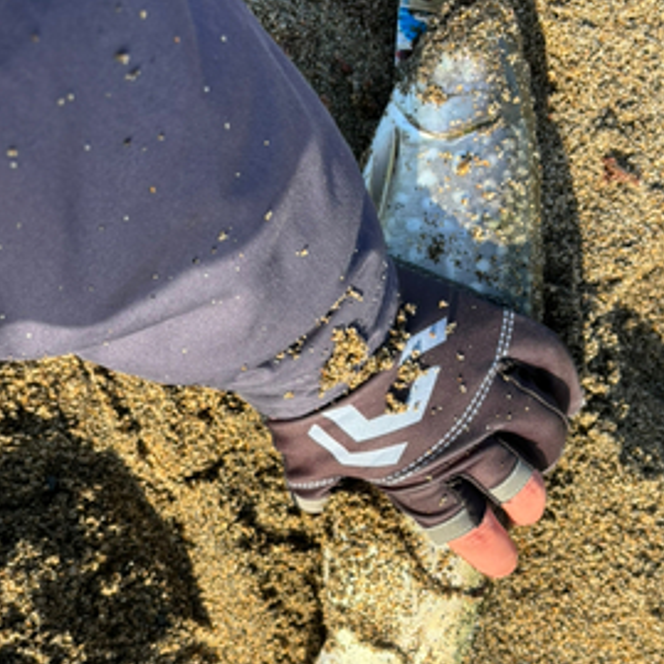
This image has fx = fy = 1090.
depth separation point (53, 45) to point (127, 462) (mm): 172
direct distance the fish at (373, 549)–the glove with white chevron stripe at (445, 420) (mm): 65
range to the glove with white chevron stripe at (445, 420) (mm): 430
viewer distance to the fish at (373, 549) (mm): 455
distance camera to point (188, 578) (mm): 457
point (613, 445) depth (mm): 452
